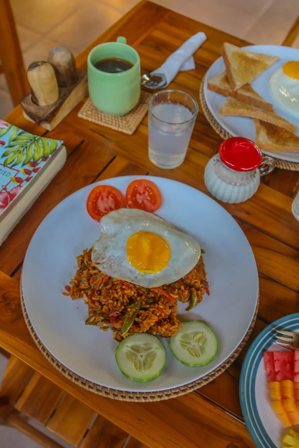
- the green ceramic mug or the white round plate at pixel <102, 344> in front: the white round plate
- depth at the glass of water at pixel <170, 127>: 0.64 m
- camera depth of the fried egg at pixel <143, 248>: 0.58 m
- depth to point <285, 114>: 0.72 m
- point <242, 317> distance from lens: 0.55 m
